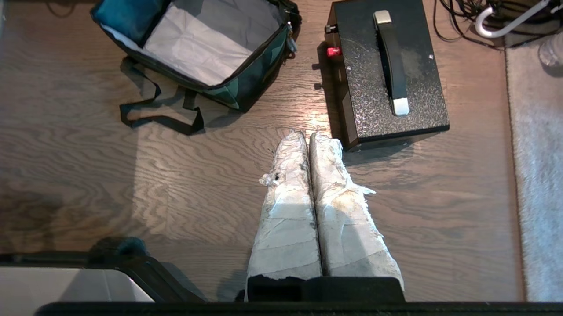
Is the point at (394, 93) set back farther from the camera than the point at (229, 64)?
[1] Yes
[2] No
[2]

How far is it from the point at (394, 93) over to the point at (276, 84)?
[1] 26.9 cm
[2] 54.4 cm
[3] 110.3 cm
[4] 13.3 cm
[1]

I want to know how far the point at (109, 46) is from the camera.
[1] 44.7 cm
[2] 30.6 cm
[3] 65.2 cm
[3]

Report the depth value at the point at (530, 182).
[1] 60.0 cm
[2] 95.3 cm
[1]

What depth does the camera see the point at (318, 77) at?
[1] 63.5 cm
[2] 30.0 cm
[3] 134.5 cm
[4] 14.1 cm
[1]

